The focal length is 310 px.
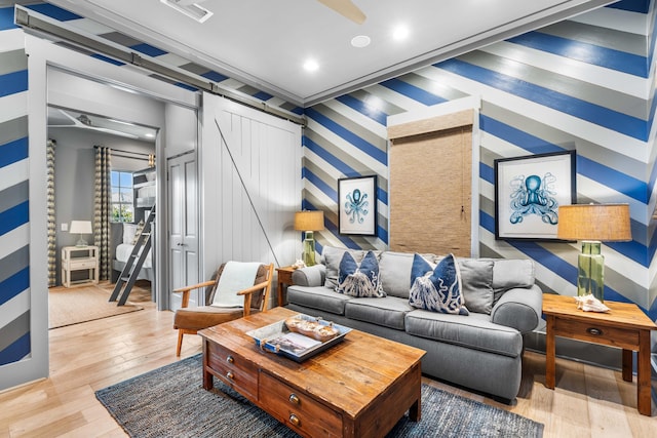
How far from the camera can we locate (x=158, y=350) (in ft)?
9.52

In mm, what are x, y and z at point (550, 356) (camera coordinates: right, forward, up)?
(1586, 2182, -981)

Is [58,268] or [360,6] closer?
[360,6]

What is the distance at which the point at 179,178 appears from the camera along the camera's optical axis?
13.4 ft

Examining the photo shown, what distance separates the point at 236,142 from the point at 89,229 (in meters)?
4.14

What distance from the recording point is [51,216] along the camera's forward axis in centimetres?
548

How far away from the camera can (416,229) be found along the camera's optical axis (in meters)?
3.44

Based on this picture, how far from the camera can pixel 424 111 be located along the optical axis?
3.38 m

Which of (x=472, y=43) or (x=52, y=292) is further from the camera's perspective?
(x=52, y=292)

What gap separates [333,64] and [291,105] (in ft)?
3.87

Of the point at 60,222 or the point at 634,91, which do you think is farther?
the point at 60,222

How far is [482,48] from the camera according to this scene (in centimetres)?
304

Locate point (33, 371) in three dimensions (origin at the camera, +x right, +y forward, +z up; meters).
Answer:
(-2.24, 2.32, -1.16)

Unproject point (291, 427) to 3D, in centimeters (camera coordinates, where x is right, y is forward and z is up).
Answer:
(-19, 157, -107)

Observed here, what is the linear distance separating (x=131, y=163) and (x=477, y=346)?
7401mm

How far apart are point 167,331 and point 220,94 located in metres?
2.76

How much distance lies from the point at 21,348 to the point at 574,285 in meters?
4.43

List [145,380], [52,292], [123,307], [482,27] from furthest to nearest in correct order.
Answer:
[52,292], [123,307], [482,27], [145,380]

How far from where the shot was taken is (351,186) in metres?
4.06

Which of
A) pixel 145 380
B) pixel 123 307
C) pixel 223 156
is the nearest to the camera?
pixel 145 380

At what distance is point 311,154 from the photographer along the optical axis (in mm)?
4574

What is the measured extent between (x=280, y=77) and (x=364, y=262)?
253 centimetres

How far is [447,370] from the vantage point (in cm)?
226
